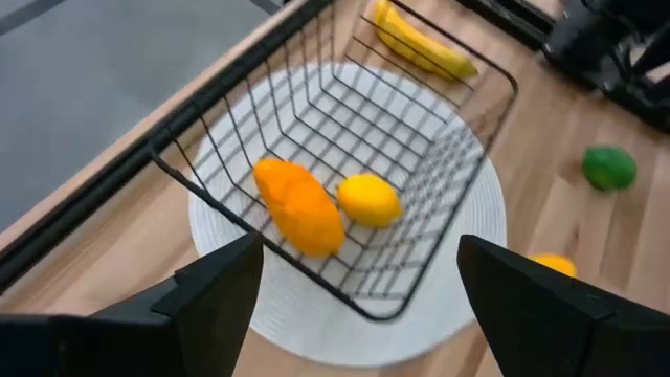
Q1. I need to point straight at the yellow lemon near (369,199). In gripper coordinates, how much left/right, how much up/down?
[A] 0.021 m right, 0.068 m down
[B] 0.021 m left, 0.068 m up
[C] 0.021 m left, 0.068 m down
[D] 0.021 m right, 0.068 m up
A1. [A] 0.021 m right, 0.068 m down

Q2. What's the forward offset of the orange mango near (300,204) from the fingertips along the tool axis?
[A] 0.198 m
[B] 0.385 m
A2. [A] 0.198 m

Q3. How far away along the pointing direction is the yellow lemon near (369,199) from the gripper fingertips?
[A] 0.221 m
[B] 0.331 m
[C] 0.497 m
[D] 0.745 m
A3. [A] 0.221 m

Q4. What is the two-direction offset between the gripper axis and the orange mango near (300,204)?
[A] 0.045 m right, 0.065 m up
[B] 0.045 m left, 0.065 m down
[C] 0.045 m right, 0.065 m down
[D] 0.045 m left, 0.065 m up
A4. [B] 0.045 m left, 0.065 m down

